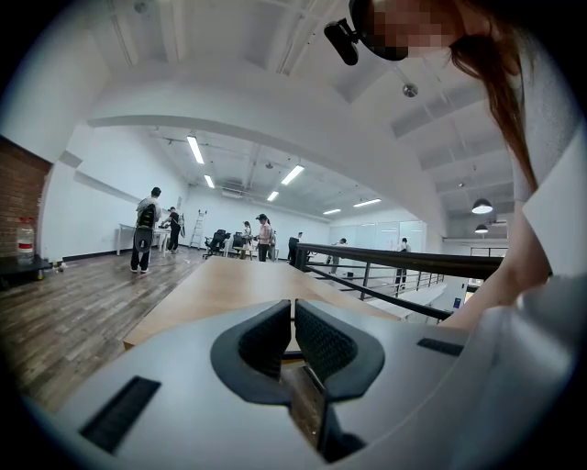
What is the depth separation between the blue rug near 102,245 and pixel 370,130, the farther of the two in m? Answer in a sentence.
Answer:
No blue rug in view, so I can't say.
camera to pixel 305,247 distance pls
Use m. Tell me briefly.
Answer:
1.46 m or so.
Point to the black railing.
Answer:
394,259
